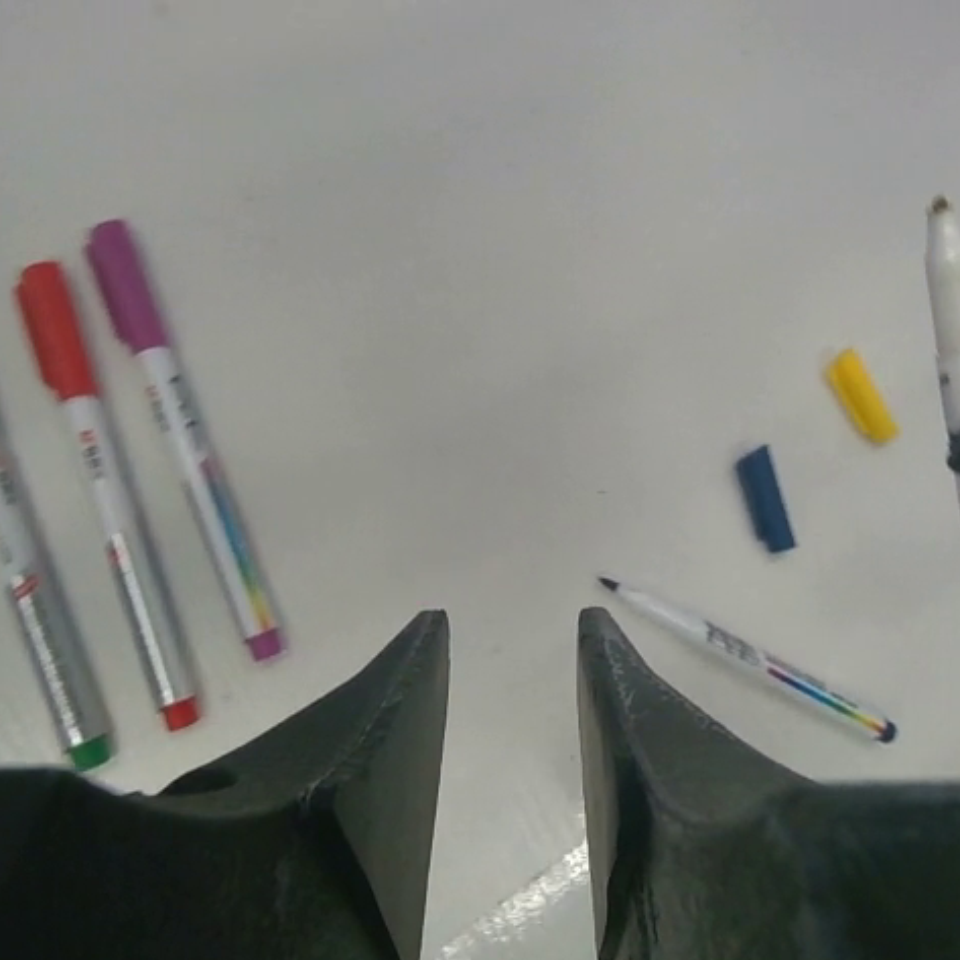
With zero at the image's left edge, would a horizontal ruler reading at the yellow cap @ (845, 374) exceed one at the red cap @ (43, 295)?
Yes.
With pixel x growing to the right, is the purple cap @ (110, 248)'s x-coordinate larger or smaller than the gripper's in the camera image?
Smaller.
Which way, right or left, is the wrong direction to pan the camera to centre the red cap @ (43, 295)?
Right.
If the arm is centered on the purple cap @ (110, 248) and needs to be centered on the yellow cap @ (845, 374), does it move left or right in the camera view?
Right.
